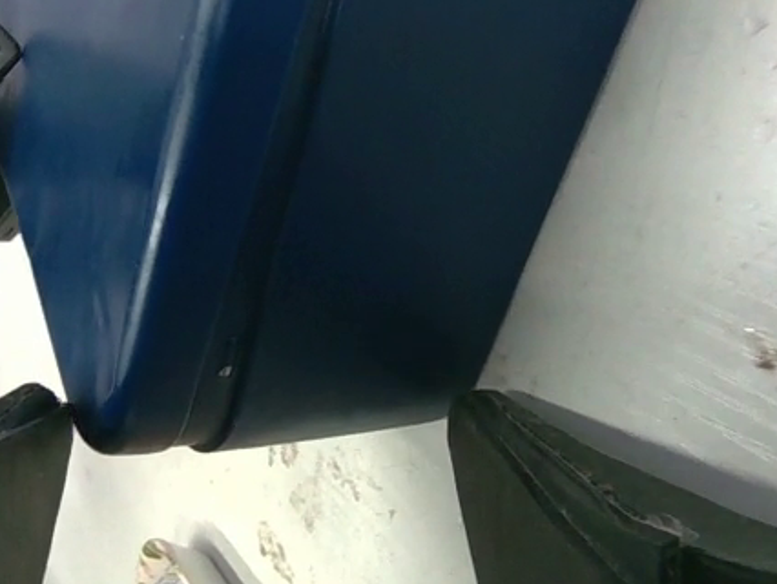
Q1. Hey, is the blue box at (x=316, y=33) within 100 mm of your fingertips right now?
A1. yes

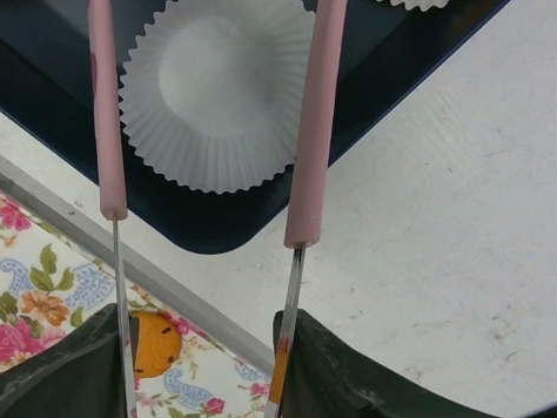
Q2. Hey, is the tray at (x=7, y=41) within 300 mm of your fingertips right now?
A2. yes

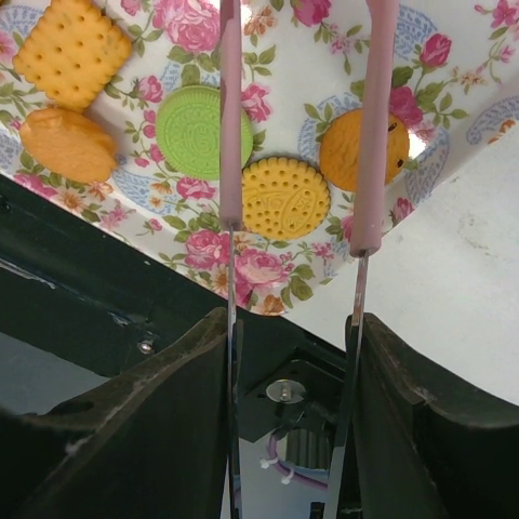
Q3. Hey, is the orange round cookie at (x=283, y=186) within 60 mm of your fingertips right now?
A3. no

